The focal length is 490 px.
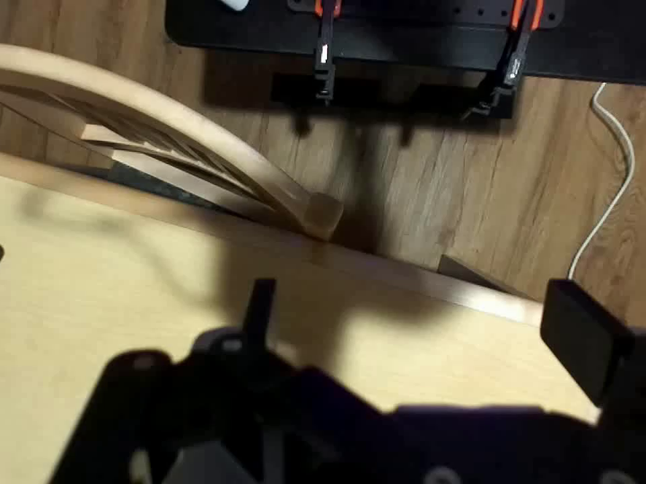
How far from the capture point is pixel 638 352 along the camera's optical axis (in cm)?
11.4

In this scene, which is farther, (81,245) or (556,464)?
(81,245)

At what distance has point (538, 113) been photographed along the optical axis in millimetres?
1324

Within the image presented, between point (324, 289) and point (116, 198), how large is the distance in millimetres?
274

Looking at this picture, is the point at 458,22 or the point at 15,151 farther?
the point at 15,151

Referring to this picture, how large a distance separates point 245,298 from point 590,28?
49.0 centimetres

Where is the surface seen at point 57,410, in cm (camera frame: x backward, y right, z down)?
(-62.2, -33.7, 21.4)

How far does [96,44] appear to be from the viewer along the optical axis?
4.477ft

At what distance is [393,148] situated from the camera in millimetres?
1352

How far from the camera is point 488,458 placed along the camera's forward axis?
0.08 metres

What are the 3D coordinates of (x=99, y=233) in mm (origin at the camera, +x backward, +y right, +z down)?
(-595, -271, -10)

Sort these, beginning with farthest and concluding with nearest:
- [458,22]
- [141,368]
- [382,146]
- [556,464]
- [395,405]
[382,146] > [395,405] > [458,22] > [141,368] > [556,464]

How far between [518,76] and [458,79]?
31.28 inches

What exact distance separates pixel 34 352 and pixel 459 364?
0.52m

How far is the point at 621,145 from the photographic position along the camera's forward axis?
4.329 feet

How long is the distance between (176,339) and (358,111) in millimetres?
921

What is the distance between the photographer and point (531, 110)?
132.3 cm

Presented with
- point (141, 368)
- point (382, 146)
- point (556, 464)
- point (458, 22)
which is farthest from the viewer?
point (382, 146)

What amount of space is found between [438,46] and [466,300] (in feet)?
0.96

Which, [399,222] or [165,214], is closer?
[165,214]

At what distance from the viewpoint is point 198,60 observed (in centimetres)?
135.6

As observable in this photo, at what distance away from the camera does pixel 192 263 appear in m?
0.59

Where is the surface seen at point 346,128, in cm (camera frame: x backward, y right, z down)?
(-135.0, 6.3, -31.2)
